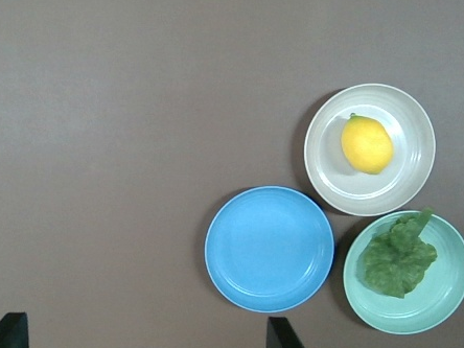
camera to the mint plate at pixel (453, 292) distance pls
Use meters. ~0.640 meters.
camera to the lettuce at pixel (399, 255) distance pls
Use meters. ~0.626 meters.
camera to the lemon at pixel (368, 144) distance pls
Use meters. ~0.567 meters.
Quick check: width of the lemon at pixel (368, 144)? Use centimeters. ~7.2 centimeters.
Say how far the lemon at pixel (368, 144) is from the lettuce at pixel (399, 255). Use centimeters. ~19.3 centimeters.
